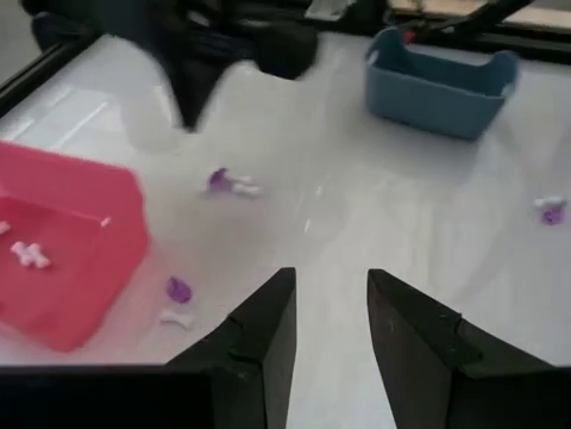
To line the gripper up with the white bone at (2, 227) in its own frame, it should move 0.26 m to the left and 0.06 m down.
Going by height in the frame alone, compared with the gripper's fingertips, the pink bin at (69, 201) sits higher.
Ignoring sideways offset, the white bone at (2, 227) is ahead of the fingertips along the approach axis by 0.20 m.
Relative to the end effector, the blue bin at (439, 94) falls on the right.
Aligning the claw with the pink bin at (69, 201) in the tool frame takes 0.21 m to the left and 0.04 m down.
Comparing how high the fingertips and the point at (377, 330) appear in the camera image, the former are higher.
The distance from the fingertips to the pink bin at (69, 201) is 0.30 m.
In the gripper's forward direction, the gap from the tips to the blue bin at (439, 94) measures 0.30 m.
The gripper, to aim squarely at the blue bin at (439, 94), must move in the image up.
